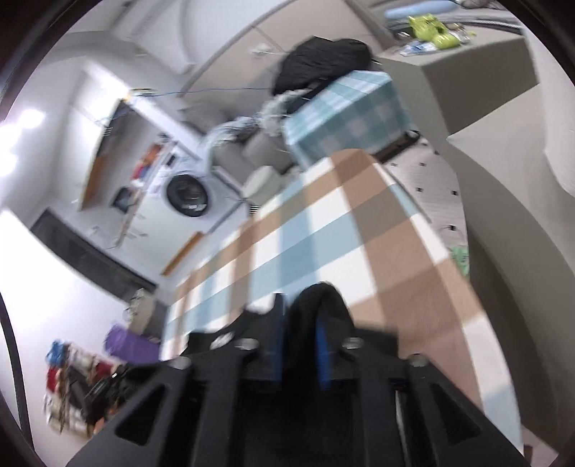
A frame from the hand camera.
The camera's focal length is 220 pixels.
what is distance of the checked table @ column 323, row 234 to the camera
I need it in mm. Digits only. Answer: 332
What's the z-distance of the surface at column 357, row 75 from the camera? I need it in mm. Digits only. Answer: 1028
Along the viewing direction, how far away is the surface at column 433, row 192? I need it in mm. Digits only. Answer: 778
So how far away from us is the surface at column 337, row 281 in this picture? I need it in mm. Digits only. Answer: 269
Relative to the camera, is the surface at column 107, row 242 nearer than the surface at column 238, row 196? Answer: No.
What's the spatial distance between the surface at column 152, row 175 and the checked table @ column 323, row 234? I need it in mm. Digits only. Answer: 2435
